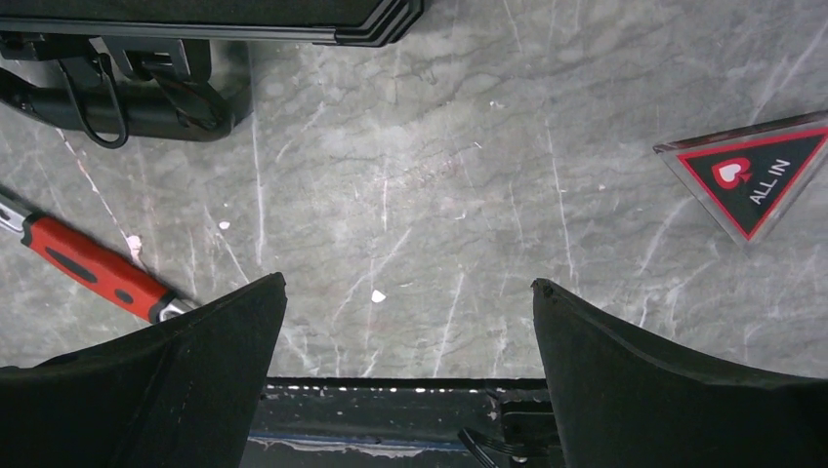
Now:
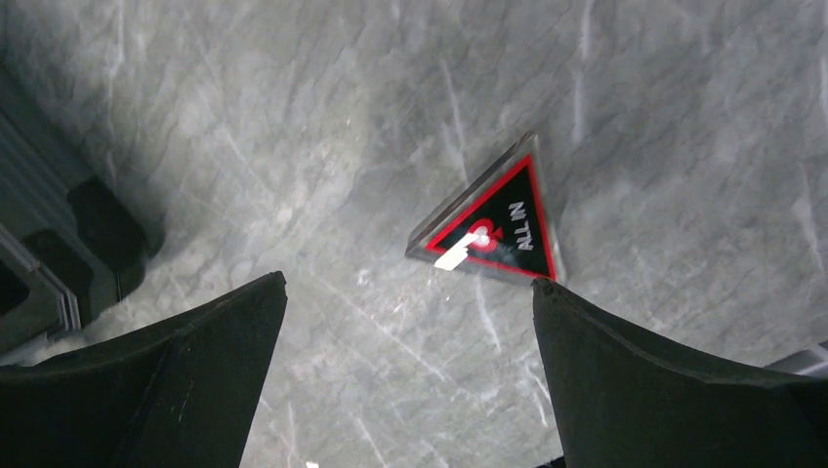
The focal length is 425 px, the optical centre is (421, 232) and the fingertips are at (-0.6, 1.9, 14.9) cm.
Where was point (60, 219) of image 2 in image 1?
out of view
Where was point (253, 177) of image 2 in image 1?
[575, 1]
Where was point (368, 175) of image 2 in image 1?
[680, 64]
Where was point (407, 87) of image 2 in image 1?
[791, 4]
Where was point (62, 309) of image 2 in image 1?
[379, 10]
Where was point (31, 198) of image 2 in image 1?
out of view
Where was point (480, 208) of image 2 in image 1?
[750, 148]
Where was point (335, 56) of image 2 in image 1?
out of view
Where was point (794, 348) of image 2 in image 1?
out of view
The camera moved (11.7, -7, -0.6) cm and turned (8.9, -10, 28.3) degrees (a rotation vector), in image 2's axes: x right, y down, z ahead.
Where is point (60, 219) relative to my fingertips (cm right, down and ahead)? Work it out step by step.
Same point in image 1: out of view, so can't triangulate
Estimated depth ≈ 15.9 cm
Right of the camera ≈ -13.7 cm
Down from the camera ≈ -0.5 cm
From the fingertips = (right, down, depth) − fingertips = (-13.7, -0.5, 15.9) − (-0.6, 1.9, 14.9) = (-13.1, -2.4, 1.0) cm
Between the fingers? no
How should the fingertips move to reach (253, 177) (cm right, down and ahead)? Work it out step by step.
Same point in image 1: (575, 1)
Lens distortion: small
With the camera's turn undone = (575, 1) rotated by (-8.9, 10, -28.3) degrees = (532, 8)
Disparity in x = 532 − 253 = 279 px
Pixels from centre = 532 − 421 = 111 px
Depth = (focal length × move right − pixels from centre × move ahead) / disparity = (425 × 11.7 − 111 × (-0.6)) / 279 = (4972.5 − (-66.6)) / 279 = 5039.1 / 279 = 18.1 cm
Right of the camera = (x − centre x) × depth / focal length = (253 − 421) × 18.1 / 425 = -7.2 cm
Down from the camera = (y − centre y) × depth / focal length = (177 − 232) × 18.1 / 425 = -2.3 cm
From the fingertips = (right, down, depth) − fingertips = (-7.2, -2.3, 18.1) − (-0.6, 1.9, 14.9) = (-6.6, -4.2, 3.2) cm
Between the fingers? no
